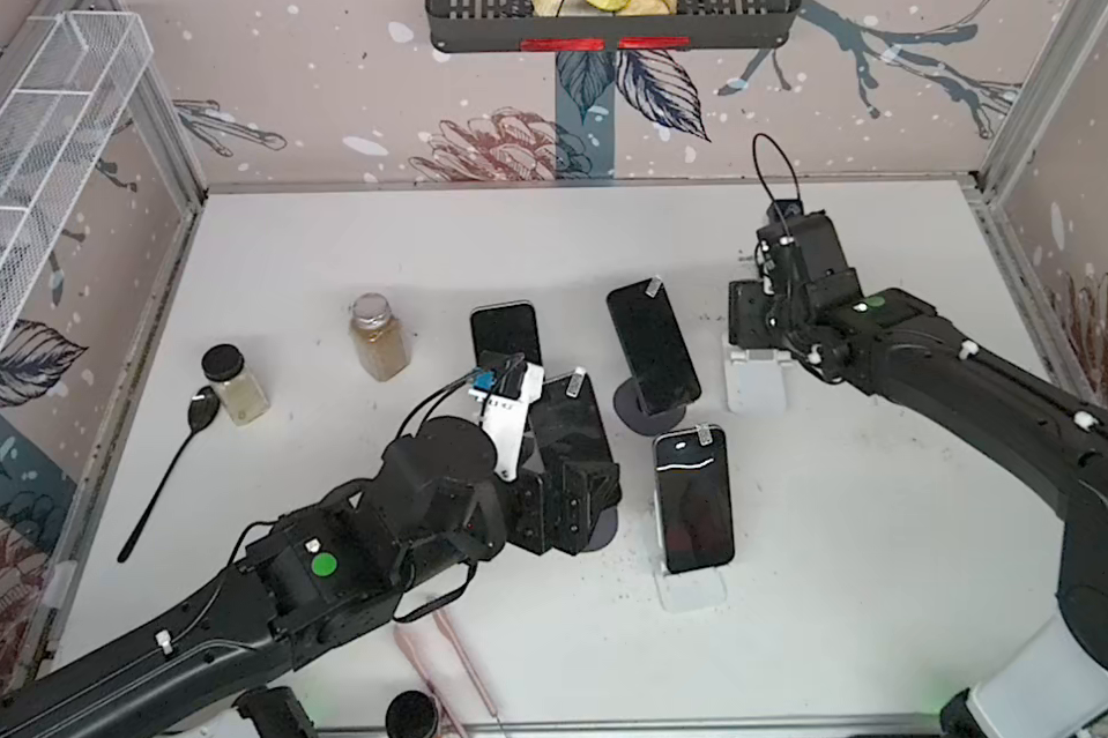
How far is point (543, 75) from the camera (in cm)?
115.3
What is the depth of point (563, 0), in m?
0.894
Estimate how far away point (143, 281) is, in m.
1.170
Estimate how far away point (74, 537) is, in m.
0.953
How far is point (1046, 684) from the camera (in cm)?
57.2
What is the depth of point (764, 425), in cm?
97.3
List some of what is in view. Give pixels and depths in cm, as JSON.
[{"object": "black-lid jar on rail", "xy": [413, 715], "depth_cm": 70.1}, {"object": "black-lid spice jar", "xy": [242, 396], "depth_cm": 94.3}, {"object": "brown spice glass jar", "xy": [384, 352], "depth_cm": 98.0}, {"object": "black spoon", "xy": [202, 408], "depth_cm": 98.8}]
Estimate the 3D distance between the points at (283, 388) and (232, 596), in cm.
53.6
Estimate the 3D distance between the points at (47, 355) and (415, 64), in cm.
56.5
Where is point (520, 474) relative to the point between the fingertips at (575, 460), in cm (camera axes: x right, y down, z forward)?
-4.5, -1.2, -9.2
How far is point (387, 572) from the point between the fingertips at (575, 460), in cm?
22.6
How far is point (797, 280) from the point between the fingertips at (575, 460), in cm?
24.6
